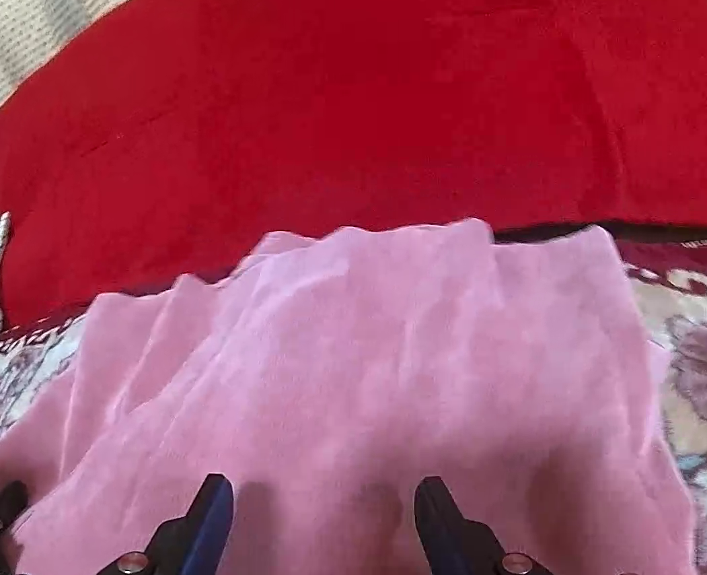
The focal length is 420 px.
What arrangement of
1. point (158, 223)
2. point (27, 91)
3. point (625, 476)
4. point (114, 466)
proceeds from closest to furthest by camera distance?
1. point (625, 476)
2. point (114, 466)
3. point (158, 223)
4. point (27, 91)

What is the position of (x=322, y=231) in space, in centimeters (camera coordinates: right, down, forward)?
(-3.2, -5.9, 43.5)

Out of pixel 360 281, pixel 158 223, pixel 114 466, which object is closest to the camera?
pixel 114 466

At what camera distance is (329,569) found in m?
0.099

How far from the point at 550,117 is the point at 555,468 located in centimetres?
36.3

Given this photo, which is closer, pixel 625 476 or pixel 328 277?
pixel 625 476

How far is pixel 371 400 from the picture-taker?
0.507 feet

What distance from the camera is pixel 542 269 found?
0.716 feet

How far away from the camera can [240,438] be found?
5.67 inches

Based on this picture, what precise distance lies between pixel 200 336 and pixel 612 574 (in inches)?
10.05

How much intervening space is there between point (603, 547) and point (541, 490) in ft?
0.098

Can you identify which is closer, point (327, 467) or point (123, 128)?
point (327, 467)

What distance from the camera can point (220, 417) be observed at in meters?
0.154

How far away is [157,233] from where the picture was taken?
0.497 meters

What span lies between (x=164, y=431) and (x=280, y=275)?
0.384 feet

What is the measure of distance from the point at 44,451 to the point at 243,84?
0.455 metres

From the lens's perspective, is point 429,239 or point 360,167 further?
point 360,167

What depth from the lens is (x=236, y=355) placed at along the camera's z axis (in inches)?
7.26

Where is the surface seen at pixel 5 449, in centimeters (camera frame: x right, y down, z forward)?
(-22.7, 9.2, 18.1)

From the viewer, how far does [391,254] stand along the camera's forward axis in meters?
0.230

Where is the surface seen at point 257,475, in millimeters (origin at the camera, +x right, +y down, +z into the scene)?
(-33, 65, 130)

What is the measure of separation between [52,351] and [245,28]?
1.539ft

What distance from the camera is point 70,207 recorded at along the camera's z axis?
552 millimetres
